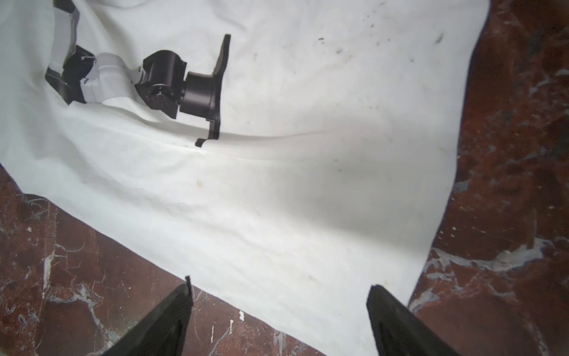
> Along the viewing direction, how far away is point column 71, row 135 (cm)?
22.7
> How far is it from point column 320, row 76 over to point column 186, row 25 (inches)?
5.6
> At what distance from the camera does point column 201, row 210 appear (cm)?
19.4
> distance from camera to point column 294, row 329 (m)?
0.176
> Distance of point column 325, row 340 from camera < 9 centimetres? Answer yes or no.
no
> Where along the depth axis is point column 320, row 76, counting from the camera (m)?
0.173
